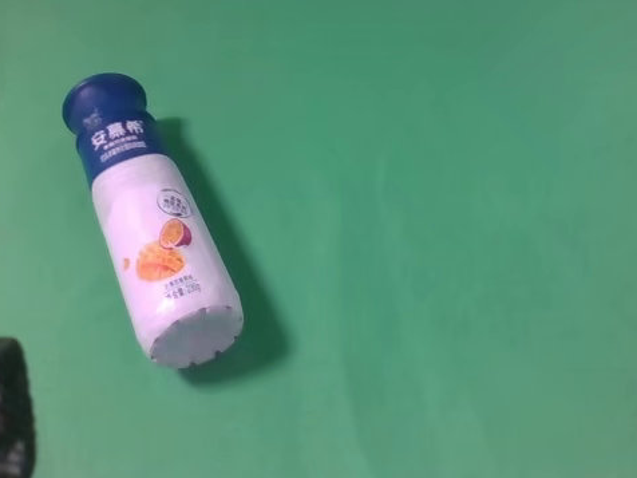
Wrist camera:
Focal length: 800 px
(1) What's the distance from my viewpoint to the bottle at 179,293?
Solution: Approximately 14.7 inches
(2) What would you say the width of the bottle at 179,293 is?
Solution: Approximately 1.9 inches
